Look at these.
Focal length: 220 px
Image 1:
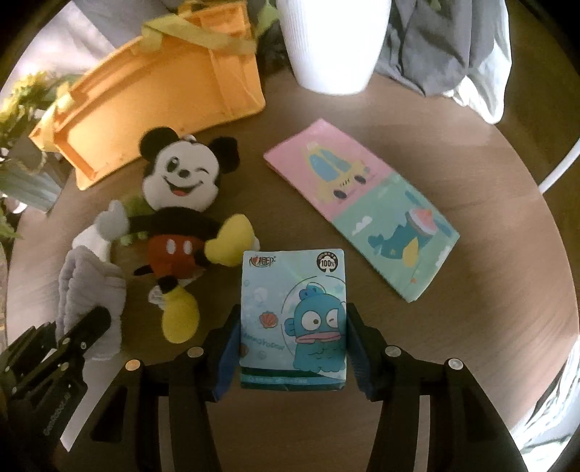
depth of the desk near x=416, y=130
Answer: 20.7 centimetres
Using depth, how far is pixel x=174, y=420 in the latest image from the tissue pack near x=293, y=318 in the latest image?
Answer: 6.7 centimetres
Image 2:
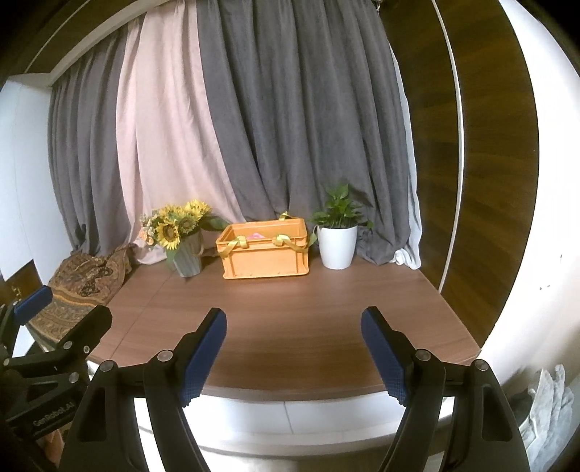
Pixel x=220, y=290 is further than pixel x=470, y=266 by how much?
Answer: 26.1 centimetres
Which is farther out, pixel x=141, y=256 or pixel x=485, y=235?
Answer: pixel x=141, y=256
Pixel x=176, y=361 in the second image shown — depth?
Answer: 6.8 centimetres
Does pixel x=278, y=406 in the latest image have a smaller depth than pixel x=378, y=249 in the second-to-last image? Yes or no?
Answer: no
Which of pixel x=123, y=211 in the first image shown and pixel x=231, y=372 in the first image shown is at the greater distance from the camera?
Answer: pixel x=123, y=211 in the first image shown
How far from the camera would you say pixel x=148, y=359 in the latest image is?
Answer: 41.6 centimetres
